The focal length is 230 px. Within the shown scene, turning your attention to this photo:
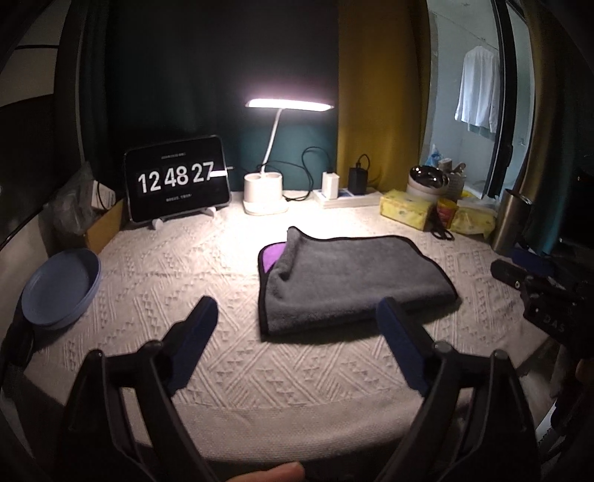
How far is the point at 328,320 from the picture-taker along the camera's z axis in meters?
0.26

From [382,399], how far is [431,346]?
17.2 cm

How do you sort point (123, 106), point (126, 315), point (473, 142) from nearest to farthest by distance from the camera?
point (126, 315), point (123, 106), point (473, 142)

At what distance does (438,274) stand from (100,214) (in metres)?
0.65

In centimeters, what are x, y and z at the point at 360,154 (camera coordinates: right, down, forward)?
(18.2, -24.0, 58.6)

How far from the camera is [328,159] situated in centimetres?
58.0

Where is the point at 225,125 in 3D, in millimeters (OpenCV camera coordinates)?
(-176, -287, 499)

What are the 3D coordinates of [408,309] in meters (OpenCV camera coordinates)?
(0.153, 0.094, 0.273)

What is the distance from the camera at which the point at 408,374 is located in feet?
0.23

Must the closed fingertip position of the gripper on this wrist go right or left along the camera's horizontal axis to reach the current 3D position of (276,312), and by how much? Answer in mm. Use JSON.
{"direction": "left", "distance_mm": 22}

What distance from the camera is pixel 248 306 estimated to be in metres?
0.29

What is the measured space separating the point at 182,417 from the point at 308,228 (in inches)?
15.72

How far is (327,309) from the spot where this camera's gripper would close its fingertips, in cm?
14.4

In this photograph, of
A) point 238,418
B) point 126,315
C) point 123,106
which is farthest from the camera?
point 123,106

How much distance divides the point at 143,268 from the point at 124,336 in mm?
141

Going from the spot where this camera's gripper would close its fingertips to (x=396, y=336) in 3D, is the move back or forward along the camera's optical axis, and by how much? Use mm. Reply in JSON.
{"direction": "back", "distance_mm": 45}

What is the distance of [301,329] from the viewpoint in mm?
252

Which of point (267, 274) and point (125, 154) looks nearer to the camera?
point (267, 274)

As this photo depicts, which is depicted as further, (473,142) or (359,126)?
(473,142)

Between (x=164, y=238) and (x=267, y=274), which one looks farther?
(x=164, y=238)

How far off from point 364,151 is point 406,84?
0.23 m

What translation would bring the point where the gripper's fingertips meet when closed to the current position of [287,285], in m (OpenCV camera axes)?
(-0.011, 0.029, 0.183)

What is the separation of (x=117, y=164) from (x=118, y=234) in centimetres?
21.3

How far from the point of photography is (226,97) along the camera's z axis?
1.493 ft

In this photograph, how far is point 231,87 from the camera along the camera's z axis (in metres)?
0.44

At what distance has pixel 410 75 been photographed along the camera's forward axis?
0.42 meters

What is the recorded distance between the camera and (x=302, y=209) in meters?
0.54
